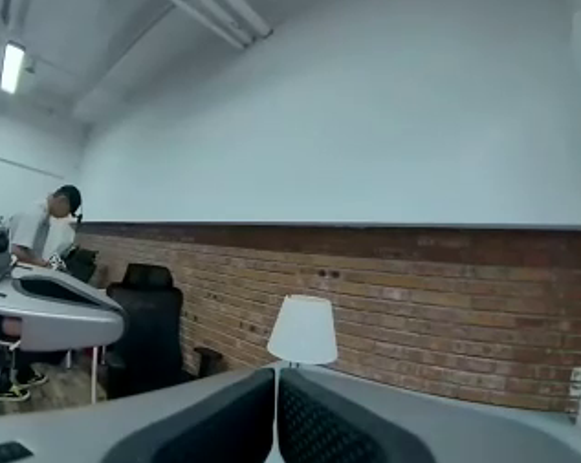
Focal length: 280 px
(1) Which is more close to camera, the spot at 105,59 or the spot at 226,235?
[a] the spot at 105,59
[b] the spot at 226,235
Solution: b
(2) how far the spot at 231,114 from the spot at 325,204
[a] 1.4 ft
[b] 4.8 ft
[c] 3.2 ft
[d] 2.1 ft
Solution: c
(3) How distant is the spot at 193,160 from the spot at 416,321?
[a] 3.4 ft
[b] 8.9 ft
[c] 2.1 ft
[d] 5.5 ft
Solution: d
(4) How much is the distance from the spot at 275,215 to the spot at 105,59?
[a] 4.1 ft
[b] 9.8 ft
[c] 6.4 ft
Solution: b
(5) Along the viewing direction, how far away is the spot at 193,160?
[a] 28.7 ft
[b] 6.0 ft
[c] 10.1 ft
[d] 17.1 ft
Solution: b
